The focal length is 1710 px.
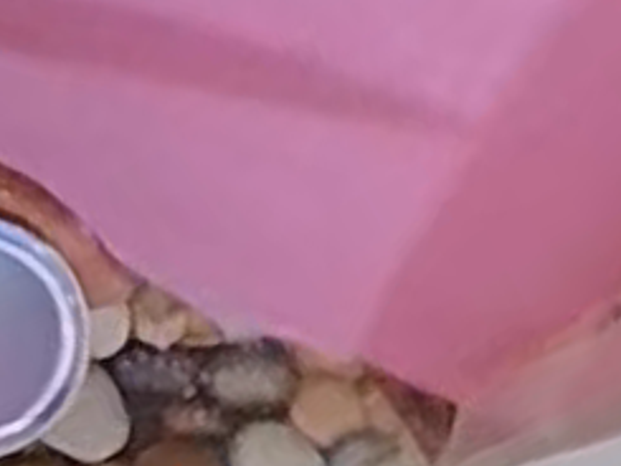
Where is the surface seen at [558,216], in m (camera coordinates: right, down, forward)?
(0.105, -0.007, 0.731)

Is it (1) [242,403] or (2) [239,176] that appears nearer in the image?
(2) [239,176]

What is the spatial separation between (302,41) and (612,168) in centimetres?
12.1

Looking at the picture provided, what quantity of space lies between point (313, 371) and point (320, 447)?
0.07 meters

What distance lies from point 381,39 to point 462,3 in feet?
0.23

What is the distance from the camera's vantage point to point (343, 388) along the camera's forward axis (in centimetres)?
144.8

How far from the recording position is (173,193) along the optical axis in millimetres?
1109

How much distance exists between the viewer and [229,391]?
143.5 cm

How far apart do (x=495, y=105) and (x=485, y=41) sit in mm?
69

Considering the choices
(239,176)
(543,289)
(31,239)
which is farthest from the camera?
(239,176)

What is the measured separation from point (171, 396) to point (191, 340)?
0.163 ft

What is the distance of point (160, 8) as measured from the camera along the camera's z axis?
0.65 meters

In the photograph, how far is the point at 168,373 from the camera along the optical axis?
4.719 ft

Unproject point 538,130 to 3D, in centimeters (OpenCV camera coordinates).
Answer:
(8.2, -3.7, 62.2)

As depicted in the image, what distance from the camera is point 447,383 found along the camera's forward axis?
138.1 cm

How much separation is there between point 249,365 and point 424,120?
2.667 feet

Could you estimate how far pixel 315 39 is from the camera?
2.005 feet

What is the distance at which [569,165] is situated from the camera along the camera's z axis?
2.132 ft

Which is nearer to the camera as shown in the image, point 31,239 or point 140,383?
point 31,239

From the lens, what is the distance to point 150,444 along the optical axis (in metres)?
1.42

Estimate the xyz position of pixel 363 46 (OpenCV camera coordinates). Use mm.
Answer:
(19, -65, 598)

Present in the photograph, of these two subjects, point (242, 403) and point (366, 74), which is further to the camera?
point (242, 403)

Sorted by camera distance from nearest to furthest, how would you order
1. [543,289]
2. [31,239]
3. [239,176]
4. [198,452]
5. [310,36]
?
1. [31,239]
2. [310,36]
3. [543,289]
4. [239,176]
5. [198,452]
